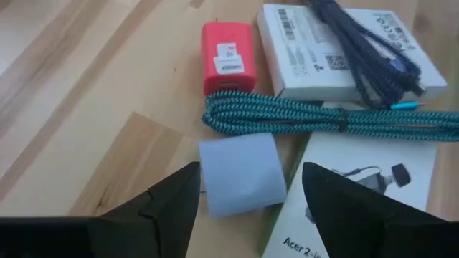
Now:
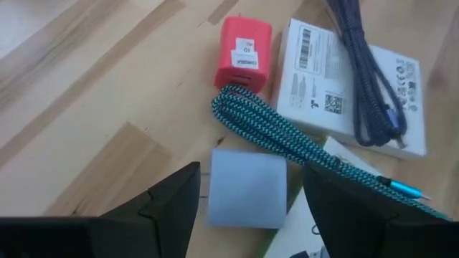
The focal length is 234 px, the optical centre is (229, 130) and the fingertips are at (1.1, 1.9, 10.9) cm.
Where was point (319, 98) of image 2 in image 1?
[321, 61]
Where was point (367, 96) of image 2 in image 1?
[363, 55]
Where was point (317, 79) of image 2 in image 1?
[310, 45]
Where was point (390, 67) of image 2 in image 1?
[371, 20]
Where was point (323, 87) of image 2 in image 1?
[319, 51]
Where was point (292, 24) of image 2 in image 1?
[265, 8]
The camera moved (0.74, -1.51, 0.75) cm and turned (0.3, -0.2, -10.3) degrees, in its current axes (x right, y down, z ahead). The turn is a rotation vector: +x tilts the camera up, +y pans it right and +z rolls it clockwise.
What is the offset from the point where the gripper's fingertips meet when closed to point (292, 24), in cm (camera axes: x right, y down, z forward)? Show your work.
Match in image 1: (265, 8)
Lens distortion: small
Corrected for the turn = (265, 8) rotated by (-0.3, 0.2, 10.3) degrees = (287, 18)
Disparity in y = 18 - 24 = -6 px, too small to triangulate
Depth by eye ≈ 17.2 cm
Right of the camera = (x - centre x) · depth / focal length = (292 - 229) · 17.2 / 234 = 4.6 cm
Down from the camera = (y - centre y) · depth / focal length = (24 - 130) · 17.2 / 234 = -7.8 cm
Offset = (right, down, depth) - fingertips = (4.6, -7.8, 17.2) - (1.1, 1.9, 10.9) = (3.5, -9.7, 6.3) cm
Between the fingers? no
